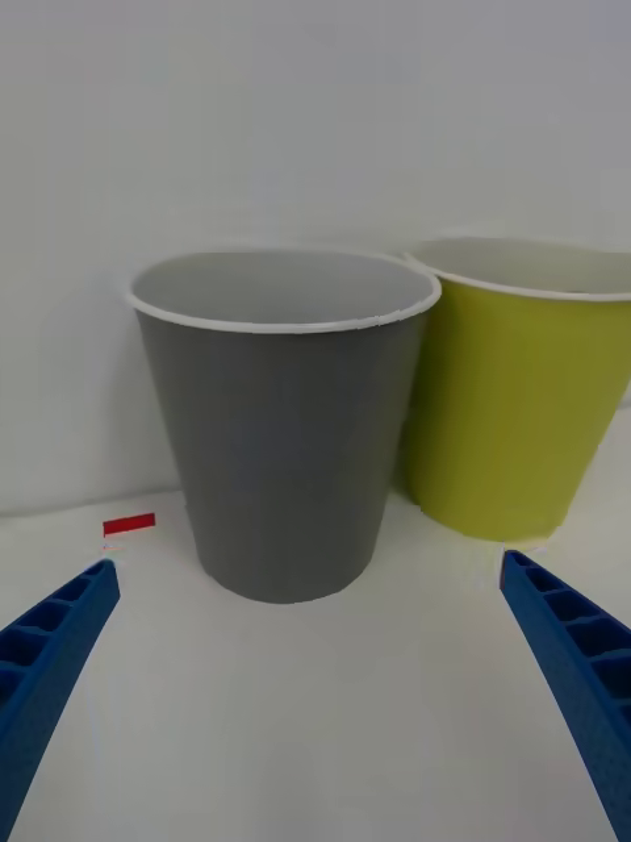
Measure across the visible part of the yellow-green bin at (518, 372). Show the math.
True span ≈ 28.2 cm
Edge pixels: (513, 540), (522, 240)
Apparent span = √((522 - 513)² + (540 - 240)²) = 300 px
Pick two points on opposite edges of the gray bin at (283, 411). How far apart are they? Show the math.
True span ≈ 28.5 cm
Edge pixels: (284, 251), (284, 601)
Apparent span = 601 - 251 = 350 px
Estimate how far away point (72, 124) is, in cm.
36.1
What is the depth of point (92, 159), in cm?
37.3
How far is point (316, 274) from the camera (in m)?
0.442
